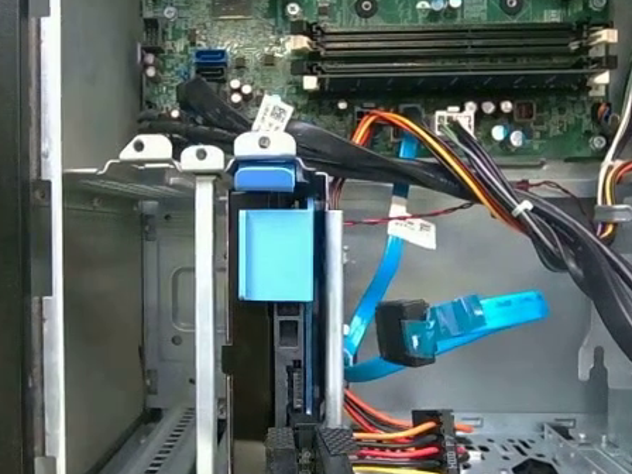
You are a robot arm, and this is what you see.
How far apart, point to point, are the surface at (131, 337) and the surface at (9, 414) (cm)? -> 14.4
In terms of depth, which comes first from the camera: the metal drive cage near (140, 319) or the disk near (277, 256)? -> disk
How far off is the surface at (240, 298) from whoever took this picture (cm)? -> 15.7
